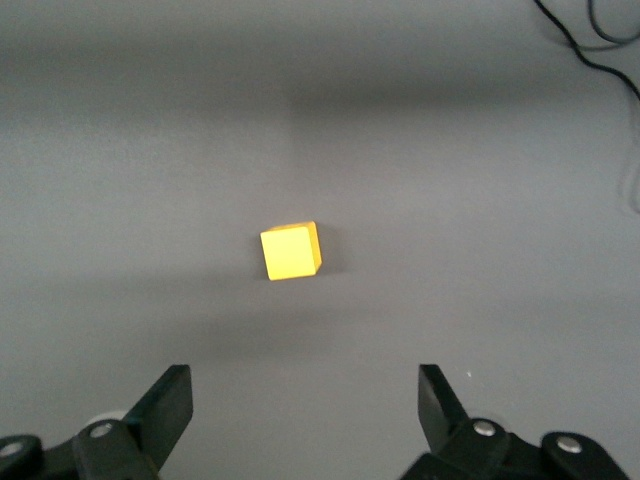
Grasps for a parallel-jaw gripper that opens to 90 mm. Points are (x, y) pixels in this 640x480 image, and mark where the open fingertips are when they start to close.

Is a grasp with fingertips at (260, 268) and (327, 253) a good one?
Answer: Yes

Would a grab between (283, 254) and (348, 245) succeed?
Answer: No

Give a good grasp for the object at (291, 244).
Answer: [[259, 254], [323, 244]]

